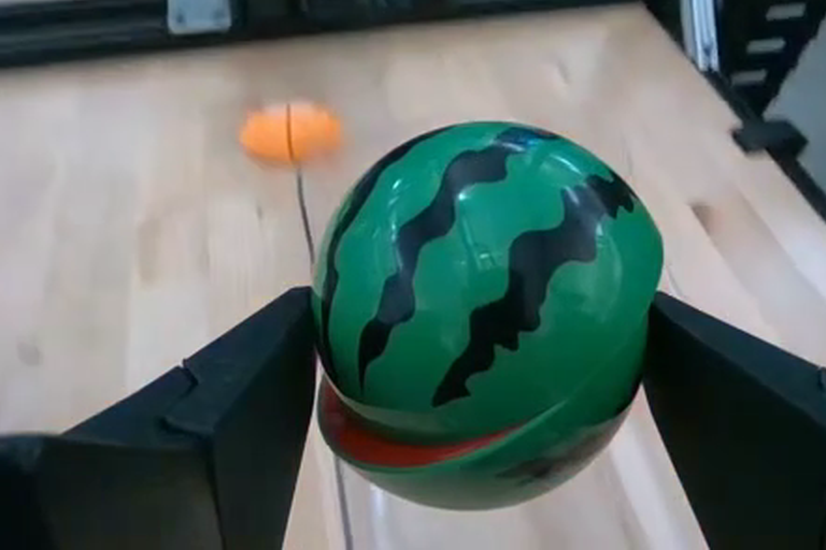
Question: What's the z-distance of the green ball from the camera?
Answer: 8.4 cm

Question: Does the green ball measure less than 7 cm from side to side? Answer yes or no.
Answer: yes

